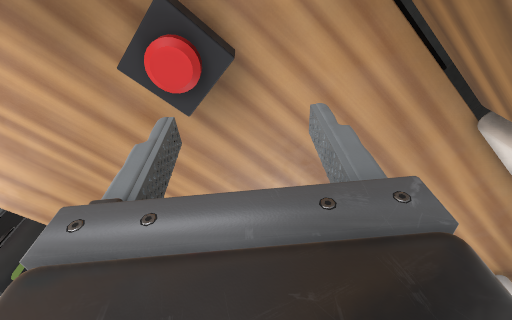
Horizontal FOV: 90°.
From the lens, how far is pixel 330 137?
124mm

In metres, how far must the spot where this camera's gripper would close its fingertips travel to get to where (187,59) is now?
0.13

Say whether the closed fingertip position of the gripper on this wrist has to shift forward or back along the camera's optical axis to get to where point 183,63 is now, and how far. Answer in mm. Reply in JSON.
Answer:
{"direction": "forward", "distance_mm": 92}

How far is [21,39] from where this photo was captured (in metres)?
0.30

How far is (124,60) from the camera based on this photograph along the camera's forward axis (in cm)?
26.7

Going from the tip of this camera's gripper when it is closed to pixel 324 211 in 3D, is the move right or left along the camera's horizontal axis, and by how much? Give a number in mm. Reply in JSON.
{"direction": "right", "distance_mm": 26}

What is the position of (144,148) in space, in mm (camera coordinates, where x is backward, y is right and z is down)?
(-127, -55, -6)

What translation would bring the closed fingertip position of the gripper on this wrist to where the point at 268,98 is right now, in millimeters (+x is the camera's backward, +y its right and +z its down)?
(-197, 25, -64)

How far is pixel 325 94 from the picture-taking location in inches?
14.17

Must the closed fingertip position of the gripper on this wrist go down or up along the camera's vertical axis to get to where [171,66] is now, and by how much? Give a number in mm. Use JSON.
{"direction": "up", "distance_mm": 70}

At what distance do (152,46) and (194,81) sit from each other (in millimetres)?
49

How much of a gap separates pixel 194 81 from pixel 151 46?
0.05 m

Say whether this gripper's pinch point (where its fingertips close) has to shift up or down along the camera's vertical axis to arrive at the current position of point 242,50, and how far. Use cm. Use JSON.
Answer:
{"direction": "up", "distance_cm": 11.4}

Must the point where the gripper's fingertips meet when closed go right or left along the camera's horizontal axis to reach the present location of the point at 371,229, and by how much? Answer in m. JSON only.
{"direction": "right", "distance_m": 0.036}

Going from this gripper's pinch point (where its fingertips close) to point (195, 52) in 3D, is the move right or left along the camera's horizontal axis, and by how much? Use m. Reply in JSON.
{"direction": "left", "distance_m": 0.052}

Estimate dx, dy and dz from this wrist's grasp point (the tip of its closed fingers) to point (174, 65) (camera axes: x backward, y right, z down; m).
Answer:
(-0.092, -0.073, -0.071)

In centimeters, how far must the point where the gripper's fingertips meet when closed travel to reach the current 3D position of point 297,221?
10.4

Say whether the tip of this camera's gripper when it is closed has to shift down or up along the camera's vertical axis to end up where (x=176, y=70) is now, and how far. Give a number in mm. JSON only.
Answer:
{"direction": "up", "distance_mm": 67}

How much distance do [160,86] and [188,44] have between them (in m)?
0.05

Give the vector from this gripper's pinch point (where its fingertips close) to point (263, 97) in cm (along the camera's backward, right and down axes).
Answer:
(-19.6, 1.8, -6.5)
